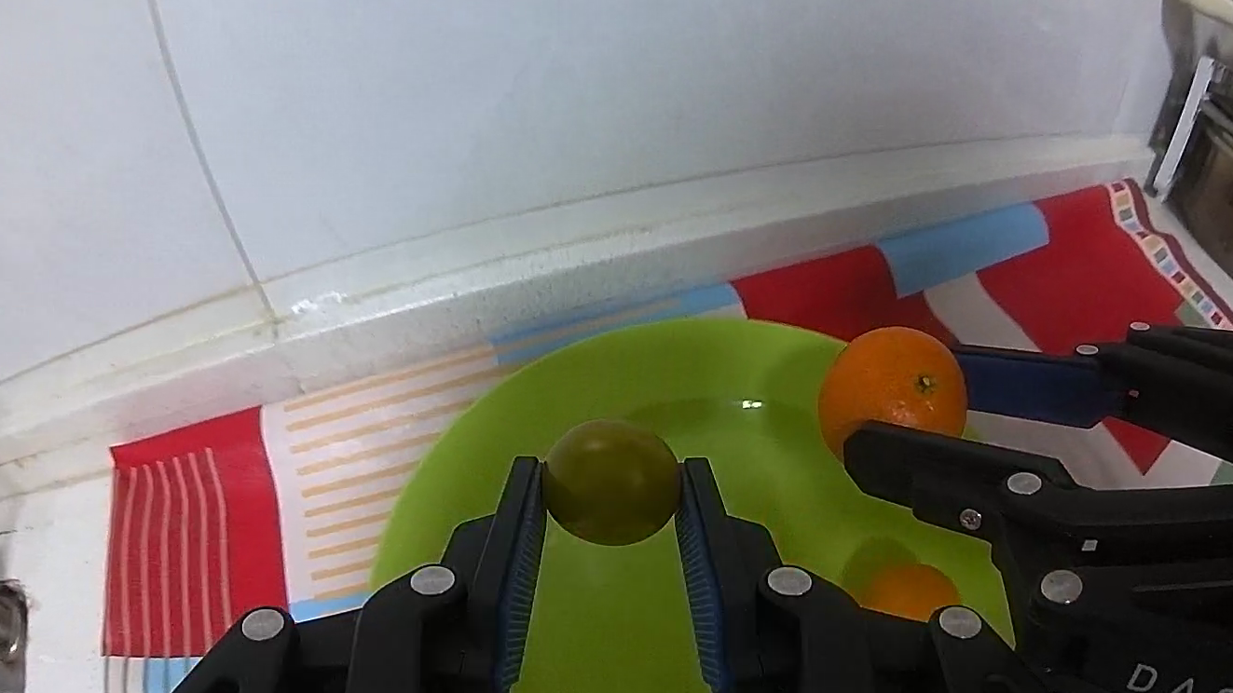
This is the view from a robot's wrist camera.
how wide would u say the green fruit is 26 millimetres
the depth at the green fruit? 103 millimetres
